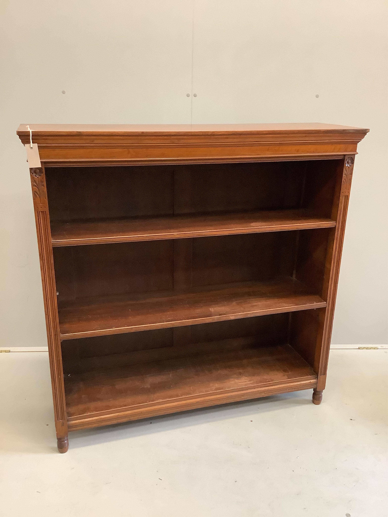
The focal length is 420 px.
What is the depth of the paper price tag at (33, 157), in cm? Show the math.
Opposite edges: (32, 143), (36, 167)
True size ≈ 8.5 cm
Size in the image = √((36 - 32)² + (167 - 143)²) = 24 px
Distance = focal length × true size / size in the image = 420 × 8.5 / 24 = 148.8 cm
